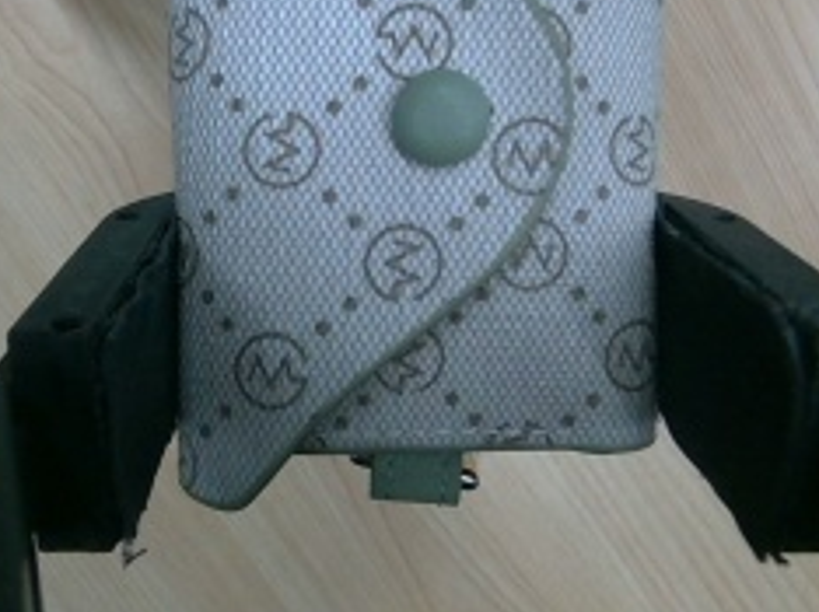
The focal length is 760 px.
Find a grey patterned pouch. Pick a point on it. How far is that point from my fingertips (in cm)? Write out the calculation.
Where the fingertips would meet: at (412, 239), depth: about 11.2 cm
Grey patterned pouch: at (418, 106), depth: about 8.3 cm
Forward = object depth - fingertip depth = 8.3 - 11.2 = -2.9 cm
Right of the fingertips: about -0.2 cm
Down from the fingertips: about -1.6 cm
Total distance = sqrt(forward^2 + right^2 + down^2) = sqrt((-2.9)^2 + (-0.2)^2 + (-1.6)^2) = 3.3 cm
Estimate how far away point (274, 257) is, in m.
0.09
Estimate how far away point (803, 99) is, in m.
0.28
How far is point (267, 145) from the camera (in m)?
0.08
